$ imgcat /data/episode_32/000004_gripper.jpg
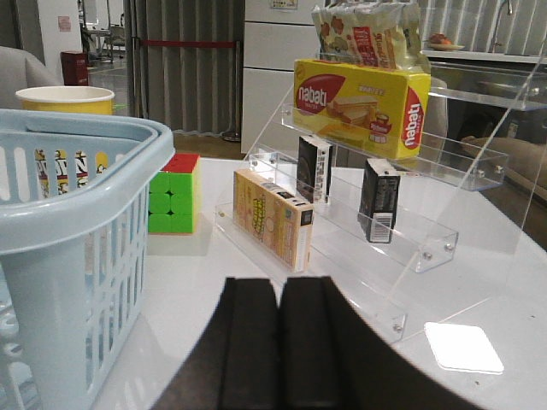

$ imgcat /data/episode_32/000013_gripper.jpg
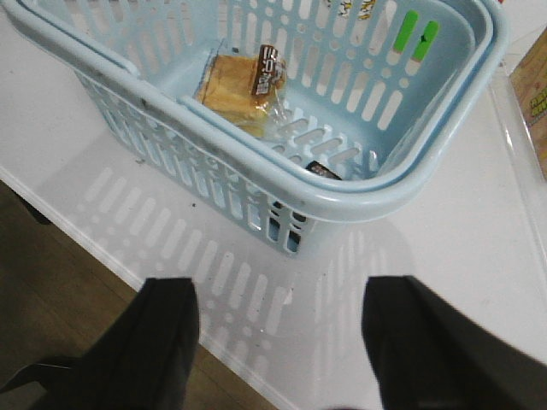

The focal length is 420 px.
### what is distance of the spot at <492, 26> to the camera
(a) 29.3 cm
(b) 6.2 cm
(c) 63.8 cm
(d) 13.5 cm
(a) 29.3 cm

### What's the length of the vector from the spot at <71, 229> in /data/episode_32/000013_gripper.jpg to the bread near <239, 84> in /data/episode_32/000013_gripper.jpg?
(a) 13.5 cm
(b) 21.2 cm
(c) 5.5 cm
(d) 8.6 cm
(b) 21.2 cm

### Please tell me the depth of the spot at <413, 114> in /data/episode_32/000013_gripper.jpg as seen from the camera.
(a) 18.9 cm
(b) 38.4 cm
(b) 38.4 cm

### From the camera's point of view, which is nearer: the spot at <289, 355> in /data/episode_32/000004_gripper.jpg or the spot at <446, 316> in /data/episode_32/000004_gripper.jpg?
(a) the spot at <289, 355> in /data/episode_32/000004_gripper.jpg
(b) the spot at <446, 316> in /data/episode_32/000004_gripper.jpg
(a) the spot at <289, 355> in /data/episode_32/000004_gripper.jpg

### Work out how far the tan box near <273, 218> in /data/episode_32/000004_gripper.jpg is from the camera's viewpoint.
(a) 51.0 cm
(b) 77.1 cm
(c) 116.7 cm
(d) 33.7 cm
(a) 51.0 cm

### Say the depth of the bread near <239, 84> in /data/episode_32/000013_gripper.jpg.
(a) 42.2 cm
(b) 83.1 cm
(a) 42.2 cm

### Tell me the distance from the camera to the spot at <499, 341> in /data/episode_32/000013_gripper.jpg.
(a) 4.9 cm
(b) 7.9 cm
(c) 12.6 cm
(b) 7.9 cm

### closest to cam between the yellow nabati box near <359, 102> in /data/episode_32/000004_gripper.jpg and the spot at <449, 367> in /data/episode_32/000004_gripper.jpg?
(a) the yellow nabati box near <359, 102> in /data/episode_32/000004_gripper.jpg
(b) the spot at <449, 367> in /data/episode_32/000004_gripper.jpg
(b) the spot at <449, 367> in /data/episode_32/000004_gripper.jpg

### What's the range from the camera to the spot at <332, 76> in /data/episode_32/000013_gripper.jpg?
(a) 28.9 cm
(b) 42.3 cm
(b) 42.3 cm

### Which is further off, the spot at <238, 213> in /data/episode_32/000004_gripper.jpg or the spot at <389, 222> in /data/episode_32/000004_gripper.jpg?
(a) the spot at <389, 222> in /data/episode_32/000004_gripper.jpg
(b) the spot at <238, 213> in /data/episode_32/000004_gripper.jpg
(b) the spot at <238, 213> in /data/episode_32/000004_gripper.jpg

